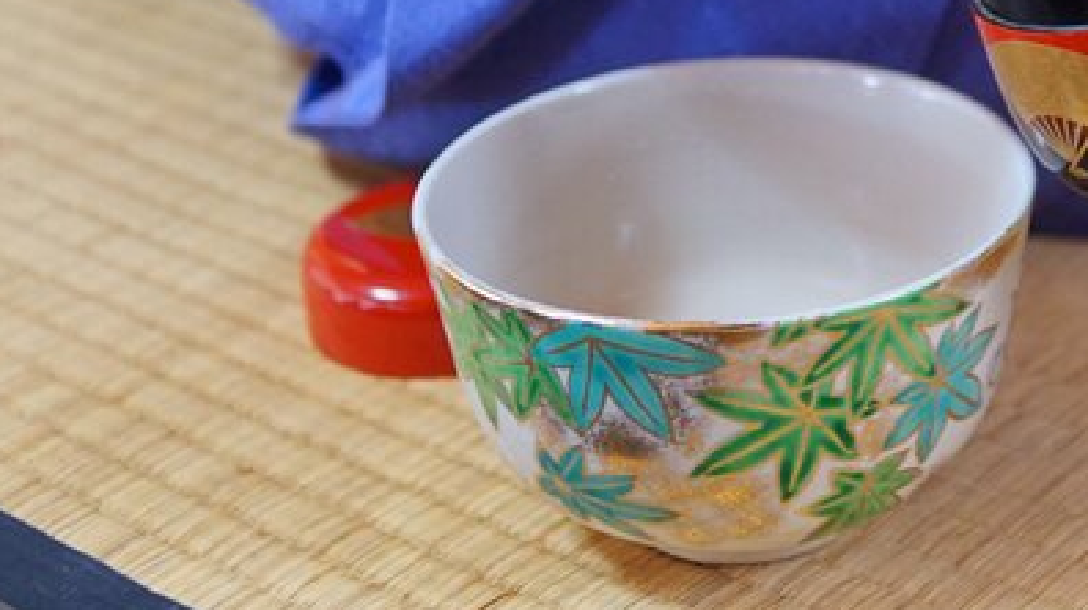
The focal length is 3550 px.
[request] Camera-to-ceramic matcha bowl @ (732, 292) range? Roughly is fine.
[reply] approximately 77 centimetres
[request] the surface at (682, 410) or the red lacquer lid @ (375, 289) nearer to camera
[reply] the surface at (682, 410)
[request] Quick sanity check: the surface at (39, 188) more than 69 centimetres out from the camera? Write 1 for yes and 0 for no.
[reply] 1
